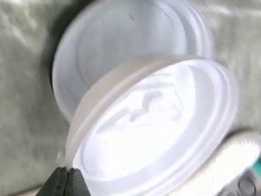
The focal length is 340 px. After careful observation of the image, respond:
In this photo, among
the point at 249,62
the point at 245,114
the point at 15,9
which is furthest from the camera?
the point at 245,114

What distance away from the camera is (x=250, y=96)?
13.42 inches

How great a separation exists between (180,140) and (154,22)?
72mm

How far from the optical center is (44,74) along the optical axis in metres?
0.21

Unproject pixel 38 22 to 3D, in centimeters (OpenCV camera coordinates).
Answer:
(-5.0, -4.1, 18.5)

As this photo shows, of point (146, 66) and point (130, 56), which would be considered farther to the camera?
point (130, 56)

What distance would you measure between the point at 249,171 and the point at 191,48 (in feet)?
0.85

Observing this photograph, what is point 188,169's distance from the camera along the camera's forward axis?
0.19 m

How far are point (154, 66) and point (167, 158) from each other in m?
0.06

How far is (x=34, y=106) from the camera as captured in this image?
220mm

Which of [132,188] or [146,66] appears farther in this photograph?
[132,188]

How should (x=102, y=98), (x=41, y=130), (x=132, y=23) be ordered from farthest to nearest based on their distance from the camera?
1. (x=41, y=130)
2. (x=132, y=23)
3. (x=102, y=98)

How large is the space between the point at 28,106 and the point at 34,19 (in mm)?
61

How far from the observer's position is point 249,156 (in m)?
0.39

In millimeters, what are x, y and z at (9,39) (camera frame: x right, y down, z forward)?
(-66, -32, 182)

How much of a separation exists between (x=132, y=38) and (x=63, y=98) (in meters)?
0.05

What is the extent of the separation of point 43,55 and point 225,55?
5.88 inches

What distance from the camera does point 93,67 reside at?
20.3 centimetres

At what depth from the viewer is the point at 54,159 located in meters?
0.27

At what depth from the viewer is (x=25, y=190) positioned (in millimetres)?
274

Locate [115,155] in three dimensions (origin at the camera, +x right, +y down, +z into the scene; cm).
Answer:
(-0.7, 2.9, 16.9)

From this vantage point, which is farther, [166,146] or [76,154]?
[166,146]

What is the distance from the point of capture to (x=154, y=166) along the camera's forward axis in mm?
184
